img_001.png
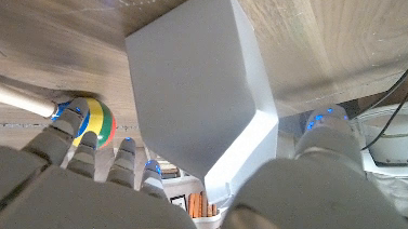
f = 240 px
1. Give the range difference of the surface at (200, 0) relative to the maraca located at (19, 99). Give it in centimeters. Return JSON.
{"answer_cm": -2.8}
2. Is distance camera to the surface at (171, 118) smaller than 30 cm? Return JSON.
{"answer": true}
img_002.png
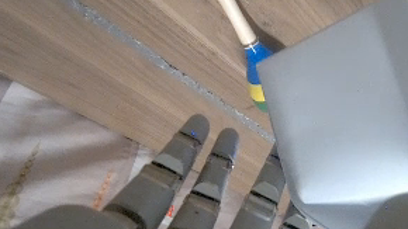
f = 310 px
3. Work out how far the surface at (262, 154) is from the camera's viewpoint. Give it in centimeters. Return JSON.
{"answer_cm": 55.9}
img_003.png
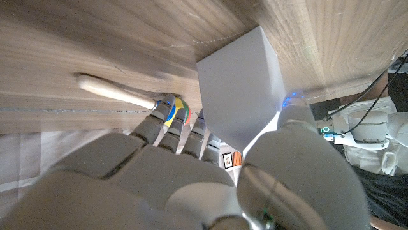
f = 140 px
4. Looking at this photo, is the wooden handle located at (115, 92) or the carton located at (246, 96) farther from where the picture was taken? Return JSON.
{"answer": "wooden handle"}
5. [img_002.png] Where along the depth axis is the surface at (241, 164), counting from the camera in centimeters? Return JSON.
{"answer_cm": 62.1}
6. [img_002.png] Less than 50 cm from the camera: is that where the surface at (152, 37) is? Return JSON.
{"answer": true}
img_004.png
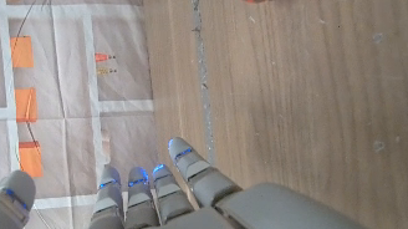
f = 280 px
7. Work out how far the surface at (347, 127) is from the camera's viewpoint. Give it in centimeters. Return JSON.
{"answer_cm": 16.9}
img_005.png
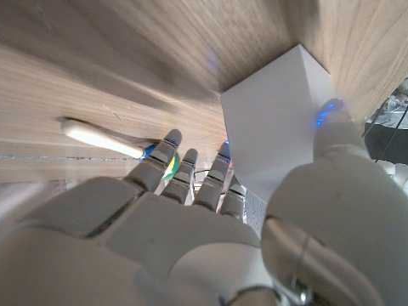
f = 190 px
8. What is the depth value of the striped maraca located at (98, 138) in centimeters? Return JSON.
{"answer_cm": 21.5}
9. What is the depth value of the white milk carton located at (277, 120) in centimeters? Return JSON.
{"answer_cm": 12.0}
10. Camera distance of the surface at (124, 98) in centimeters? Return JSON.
{"answer_cm": 17.1}
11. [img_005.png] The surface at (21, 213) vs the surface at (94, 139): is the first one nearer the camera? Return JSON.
{"answer": false}
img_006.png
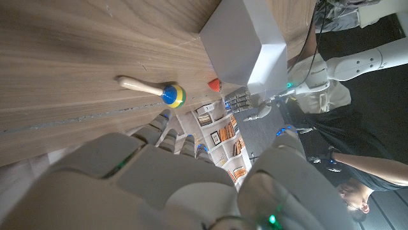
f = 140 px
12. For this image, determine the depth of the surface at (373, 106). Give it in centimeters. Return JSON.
{"answer_cm": 111.6}
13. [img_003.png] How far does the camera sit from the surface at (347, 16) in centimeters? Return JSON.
{"answer_cm": 13.5}
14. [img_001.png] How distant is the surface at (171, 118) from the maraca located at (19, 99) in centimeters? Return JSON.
{"answer_cm": 14.0}
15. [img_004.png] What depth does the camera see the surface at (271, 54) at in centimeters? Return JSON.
{"answer_cm": 22.4}
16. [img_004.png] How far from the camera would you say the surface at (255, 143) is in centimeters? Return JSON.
{"answer_cm": 24.6}
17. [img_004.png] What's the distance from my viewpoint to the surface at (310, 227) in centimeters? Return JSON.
{"answer_cm": 7.1}
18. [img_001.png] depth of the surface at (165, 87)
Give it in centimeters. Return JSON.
{"answer_cm": 14.8}
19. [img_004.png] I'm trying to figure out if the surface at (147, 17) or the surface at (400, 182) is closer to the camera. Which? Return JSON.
{"answer": "surface at (400, 182)"}
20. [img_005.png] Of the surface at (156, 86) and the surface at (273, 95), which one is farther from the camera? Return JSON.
{"answer": "surface at (156, 86)"}
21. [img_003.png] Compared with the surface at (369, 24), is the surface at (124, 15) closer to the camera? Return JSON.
{"answer": true}
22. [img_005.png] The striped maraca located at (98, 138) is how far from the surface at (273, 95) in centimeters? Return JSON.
{"answer_cm": 18.1}
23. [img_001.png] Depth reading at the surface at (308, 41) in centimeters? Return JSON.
{"answer_cm": 27.8}
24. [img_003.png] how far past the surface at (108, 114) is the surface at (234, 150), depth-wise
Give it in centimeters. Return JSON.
{"answer_cm": 68.9}
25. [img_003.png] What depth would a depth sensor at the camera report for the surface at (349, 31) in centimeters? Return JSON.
{"answer_cm": 15.8}
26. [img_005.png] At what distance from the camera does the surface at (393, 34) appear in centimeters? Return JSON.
{"answer_cm": 12.7}
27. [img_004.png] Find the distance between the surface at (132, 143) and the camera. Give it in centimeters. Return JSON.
{"answer_cm": 53.8}
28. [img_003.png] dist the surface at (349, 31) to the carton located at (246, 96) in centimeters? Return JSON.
{"answer_cm": 14.8}
